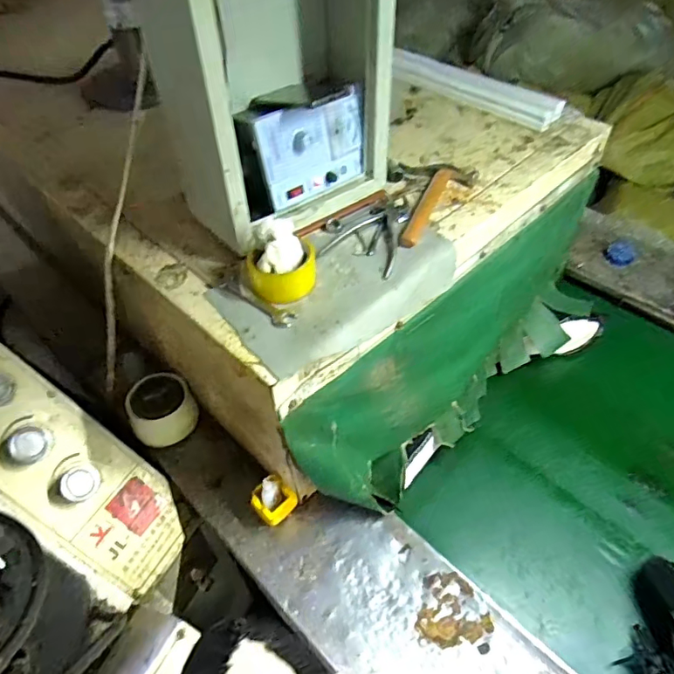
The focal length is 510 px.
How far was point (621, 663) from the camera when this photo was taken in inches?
29.32

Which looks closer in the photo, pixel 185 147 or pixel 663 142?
pixel 185 147

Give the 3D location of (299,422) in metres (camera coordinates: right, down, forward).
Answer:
(-0.052, 0.116, 0.696)

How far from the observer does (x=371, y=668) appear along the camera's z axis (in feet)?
2.36

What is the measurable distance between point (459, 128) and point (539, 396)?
610mm

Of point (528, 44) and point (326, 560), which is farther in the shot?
point (528, 44)

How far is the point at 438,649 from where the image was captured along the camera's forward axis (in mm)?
729

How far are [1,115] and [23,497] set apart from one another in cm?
92.5

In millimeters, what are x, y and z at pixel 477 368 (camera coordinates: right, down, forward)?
(267, 60, 962)

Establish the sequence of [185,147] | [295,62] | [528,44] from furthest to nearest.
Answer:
[528,44]
[295,62]
[185,147]

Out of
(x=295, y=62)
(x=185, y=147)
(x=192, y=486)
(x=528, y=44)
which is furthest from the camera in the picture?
(x=528, y=44)

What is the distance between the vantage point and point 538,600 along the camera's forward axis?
0.81 meters

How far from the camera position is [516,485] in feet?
3.09

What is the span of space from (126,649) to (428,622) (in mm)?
444

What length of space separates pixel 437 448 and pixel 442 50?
1.98 metres

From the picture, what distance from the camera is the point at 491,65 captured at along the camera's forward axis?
2043 mm

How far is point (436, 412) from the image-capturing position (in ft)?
2.97

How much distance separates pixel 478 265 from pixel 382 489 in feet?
1.36

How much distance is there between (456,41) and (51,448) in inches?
86.16

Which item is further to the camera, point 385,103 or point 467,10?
point 467,10

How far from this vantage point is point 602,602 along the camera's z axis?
806 mm

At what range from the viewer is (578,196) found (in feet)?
3.53

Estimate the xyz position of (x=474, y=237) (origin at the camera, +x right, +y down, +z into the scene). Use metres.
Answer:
(0.221, -0.159, 0.819)
